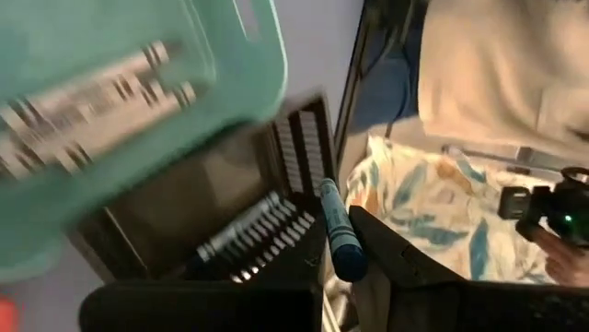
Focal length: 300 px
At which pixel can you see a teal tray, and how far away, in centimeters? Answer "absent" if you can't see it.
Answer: (120,152), 15 cm
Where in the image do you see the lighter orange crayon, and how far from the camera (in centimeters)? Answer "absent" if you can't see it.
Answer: absent
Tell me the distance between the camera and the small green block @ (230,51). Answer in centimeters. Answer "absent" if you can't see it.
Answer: absent
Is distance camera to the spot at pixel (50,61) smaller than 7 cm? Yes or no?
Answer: No
